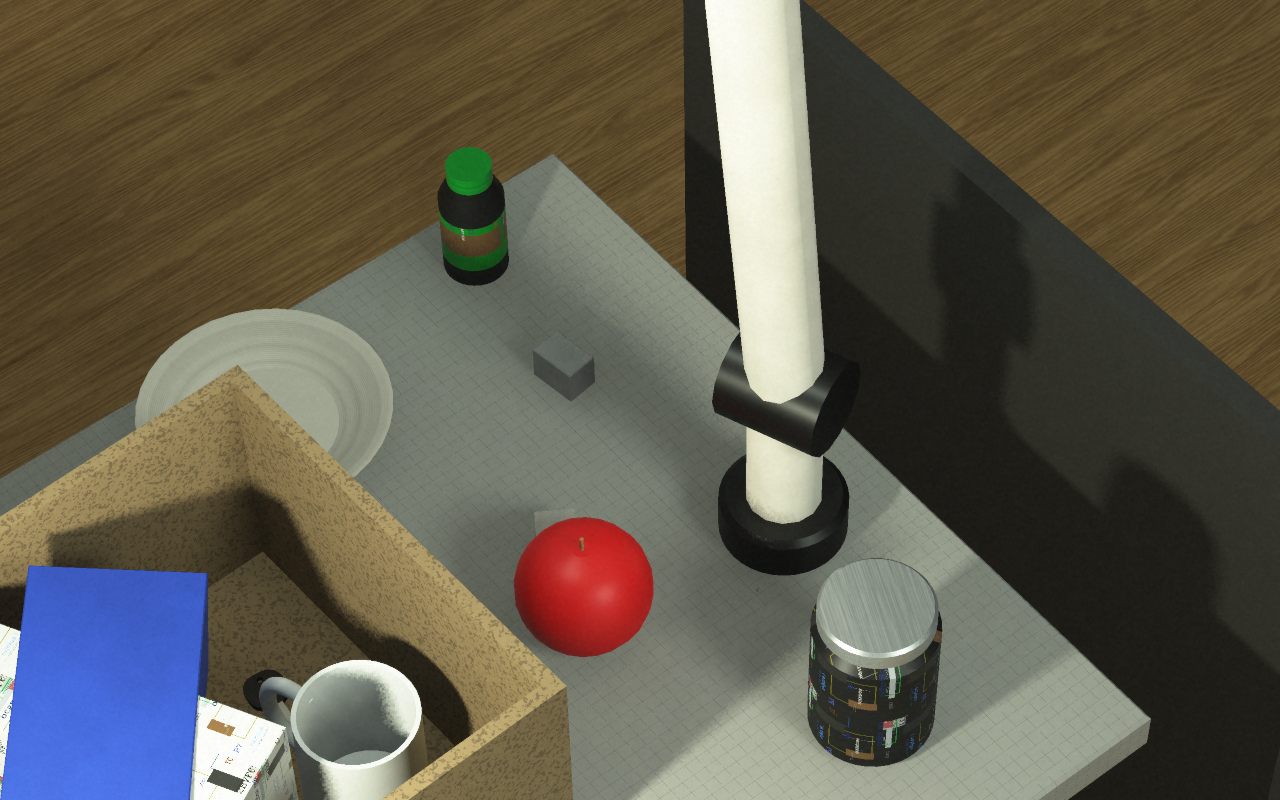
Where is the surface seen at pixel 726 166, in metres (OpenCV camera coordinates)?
(0.046, -0.124, 1.874)

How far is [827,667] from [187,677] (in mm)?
365

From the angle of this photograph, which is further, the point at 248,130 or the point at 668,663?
the point at 248,130

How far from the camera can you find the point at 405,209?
3193mm

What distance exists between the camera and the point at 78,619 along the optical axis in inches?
76.83

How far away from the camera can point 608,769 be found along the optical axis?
2.08 m

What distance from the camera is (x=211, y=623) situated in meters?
2.15

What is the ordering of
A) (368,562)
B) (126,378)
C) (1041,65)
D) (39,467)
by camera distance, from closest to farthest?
(368,562), (39,467), (126,378), (1041,65)

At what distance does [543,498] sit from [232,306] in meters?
0.98

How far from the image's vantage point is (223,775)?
6.224ft

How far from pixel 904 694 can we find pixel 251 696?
0.40 m

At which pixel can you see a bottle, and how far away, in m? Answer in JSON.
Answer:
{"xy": [472, 219], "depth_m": 2.265}

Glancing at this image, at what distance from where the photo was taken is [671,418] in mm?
2245

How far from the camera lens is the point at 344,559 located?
206.5 centimetres

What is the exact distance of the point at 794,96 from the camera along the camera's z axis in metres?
1.81

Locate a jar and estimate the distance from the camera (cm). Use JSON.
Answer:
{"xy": [874, 662], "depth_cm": 199.3}

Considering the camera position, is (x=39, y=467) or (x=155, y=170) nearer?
(x=39, y=467)

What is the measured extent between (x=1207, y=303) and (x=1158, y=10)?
36.2cm

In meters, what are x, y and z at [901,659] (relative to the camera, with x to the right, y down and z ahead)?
(0.148, 0.147, 1.995)
